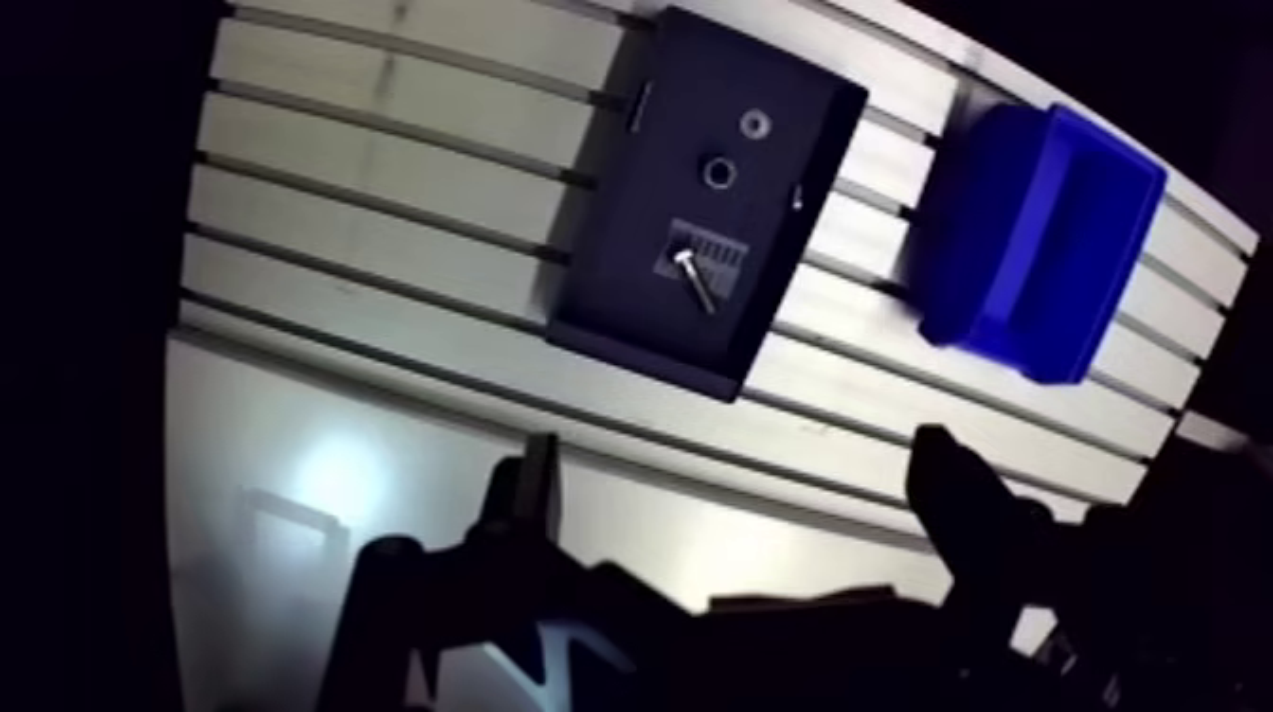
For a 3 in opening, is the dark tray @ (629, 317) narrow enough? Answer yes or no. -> no
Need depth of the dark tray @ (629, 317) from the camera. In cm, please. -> 45.2 cm
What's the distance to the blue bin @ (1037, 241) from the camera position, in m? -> 0.433 m
